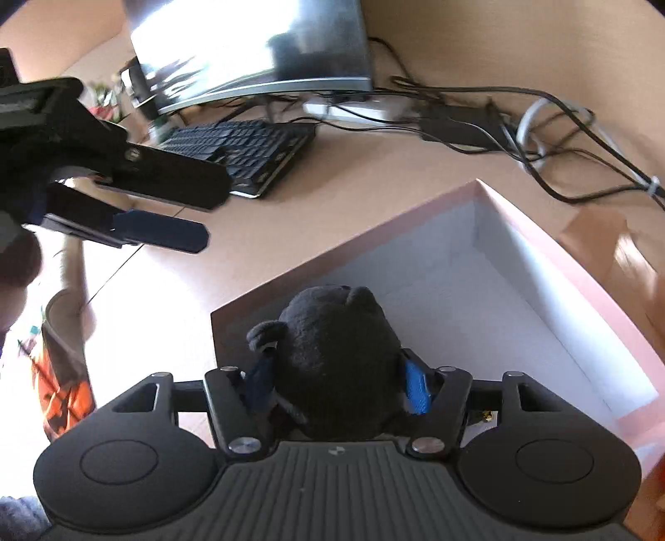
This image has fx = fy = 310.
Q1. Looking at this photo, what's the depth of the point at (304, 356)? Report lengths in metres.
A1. Around 0.11 meters

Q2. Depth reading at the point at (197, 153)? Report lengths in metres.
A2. Around 0.45 meters

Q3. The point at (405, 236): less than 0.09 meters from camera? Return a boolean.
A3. False

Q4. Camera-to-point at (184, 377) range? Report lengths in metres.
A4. Around 0.23 meters

